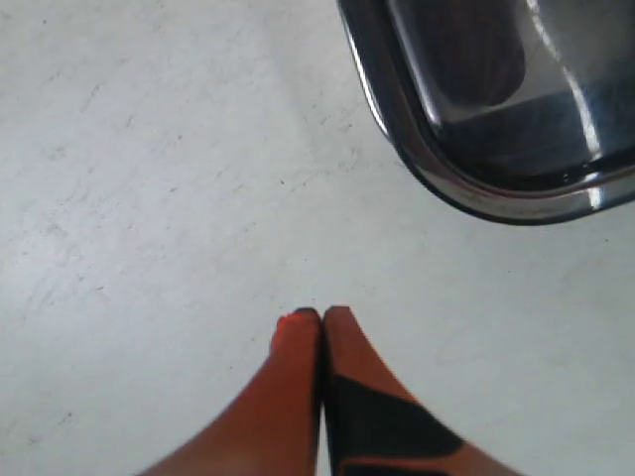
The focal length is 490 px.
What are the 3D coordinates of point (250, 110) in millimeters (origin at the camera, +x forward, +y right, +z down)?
(209, -28, -45)

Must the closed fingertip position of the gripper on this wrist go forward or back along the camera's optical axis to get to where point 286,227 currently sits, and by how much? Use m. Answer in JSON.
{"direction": "forward", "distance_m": 0.099}

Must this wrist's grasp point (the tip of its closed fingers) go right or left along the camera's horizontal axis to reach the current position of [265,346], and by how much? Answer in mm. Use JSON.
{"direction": "left", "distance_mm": 26}

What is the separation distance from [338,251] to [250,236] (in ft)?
0.133

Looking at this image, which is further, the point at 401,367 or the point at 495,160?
the point at 401,367

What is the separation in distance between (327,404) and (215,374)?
0.481 ft

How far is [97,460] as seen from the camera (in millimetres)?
247

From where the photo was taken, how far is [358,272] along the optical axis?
0.222 meters

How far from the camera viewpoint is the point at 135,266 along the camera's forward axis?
22.5cm

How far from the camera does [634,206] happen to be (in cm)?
21.1

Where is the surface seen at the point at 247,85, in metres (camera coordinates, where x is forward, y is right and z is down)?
(0.207, -0.029, -0.055)

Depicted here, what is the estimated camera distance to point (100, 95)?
21.1cm

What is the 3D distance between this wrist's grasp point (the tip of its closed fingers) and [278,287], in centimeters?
10.7

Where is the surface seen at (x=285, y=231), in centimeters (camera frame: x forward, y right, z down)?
(21.9, -1.4, 0.7)

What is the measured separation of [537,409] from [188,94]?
0.703 feet

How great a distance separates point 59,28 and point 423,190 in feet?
0.552

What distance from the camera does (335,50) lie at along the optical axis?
0.203 metres

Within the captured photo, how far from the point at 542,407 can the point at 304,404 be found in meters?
0.198

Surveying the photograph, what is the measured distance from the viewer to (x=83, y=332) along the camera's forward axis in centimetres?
23.3

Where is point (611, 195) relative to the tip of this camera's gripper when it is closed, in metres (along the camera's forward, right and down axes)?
(0.016, 0.080, -0.037)

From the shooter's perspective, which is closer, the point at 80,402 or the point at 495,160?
the point at 495,160

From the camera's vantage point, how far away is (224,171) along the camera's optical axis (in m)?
0.215

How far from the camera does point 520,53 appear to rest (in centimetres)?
19.7

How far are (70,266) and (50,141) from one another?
0.187ft
